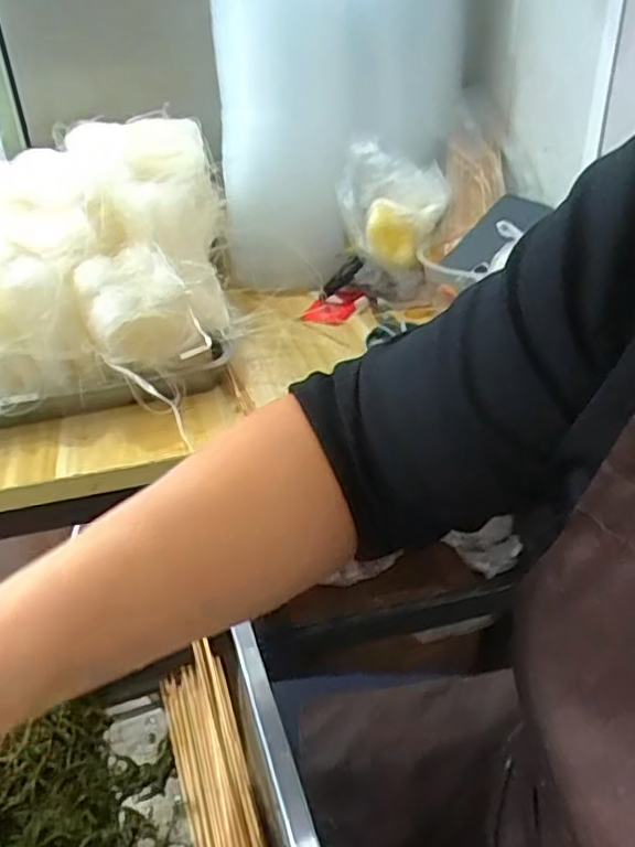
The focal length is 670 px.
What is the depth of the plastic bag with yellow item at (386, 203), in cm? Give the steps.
Edges: (377, 142), (377, 297)
Actual size ≈ 20.6 cm
Size in pixels = 297 - 142 = 155 px
Depth = focal length * actual size / size in pixels = 670 * 20.6 / 155 = 89.0 cm
